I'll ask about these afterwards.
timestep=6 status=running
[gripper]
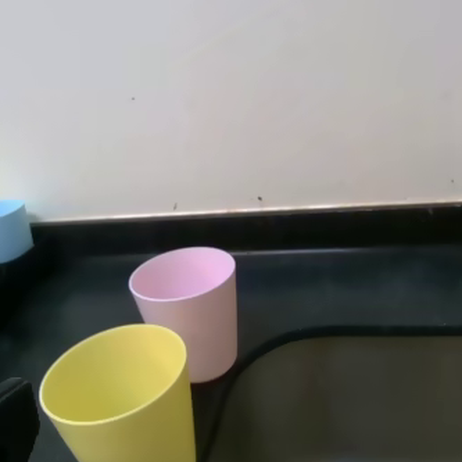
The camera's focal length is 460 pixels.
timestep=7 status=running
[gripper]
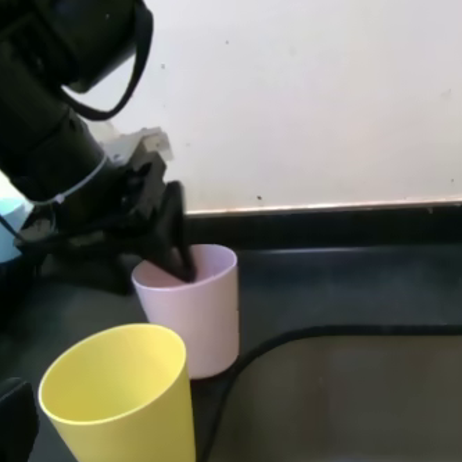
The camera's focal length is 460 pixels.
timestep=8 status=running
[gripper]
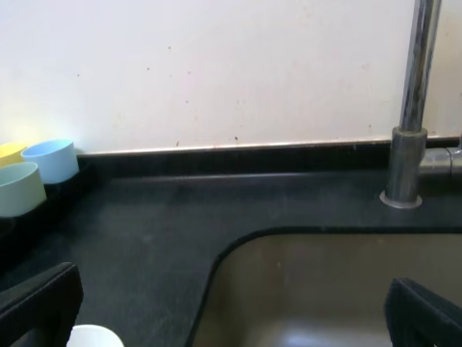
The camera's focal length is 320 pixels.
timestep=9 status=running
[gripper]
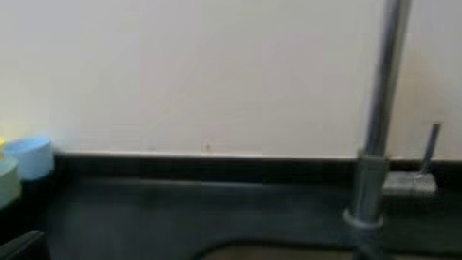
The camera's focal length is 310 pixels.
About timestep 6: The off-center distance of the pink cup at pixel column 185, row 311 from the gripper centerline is 0.050 m to the left.
